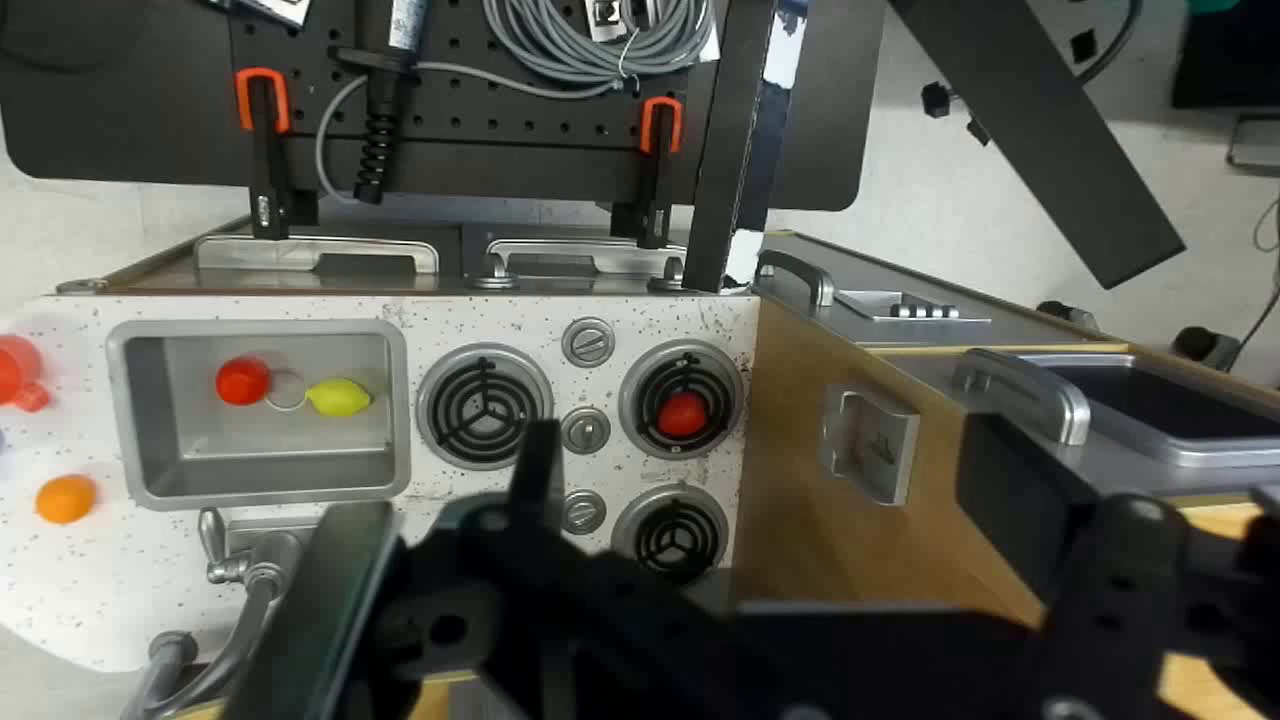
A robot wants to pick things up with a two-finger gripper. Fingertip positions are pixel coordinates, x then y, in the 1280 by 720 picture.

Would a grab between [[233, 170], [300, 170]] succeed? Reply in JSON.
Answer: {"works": true}

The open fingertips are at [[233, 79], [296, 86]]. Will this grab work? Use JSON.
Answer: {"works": false, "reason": "off_balance"}

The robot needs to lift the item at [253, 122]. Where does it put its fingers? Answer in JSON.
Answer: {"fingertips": [[238, 153], [300, 157]]}

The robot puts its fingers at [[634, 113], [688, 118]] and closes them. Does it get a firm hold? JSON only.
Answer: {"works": false, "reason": "off_balance"}

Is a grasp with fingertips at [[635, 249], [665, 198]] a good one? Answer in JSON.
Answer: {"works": false, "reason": "finger_hits_object"}

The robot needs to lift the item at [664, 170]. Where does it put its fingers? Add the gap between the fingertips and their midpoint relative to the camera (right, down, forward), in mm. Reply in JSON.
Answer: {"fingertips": [[630, 172], [682, 176]], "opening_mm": 40, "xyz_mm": [14, -137, 541]}

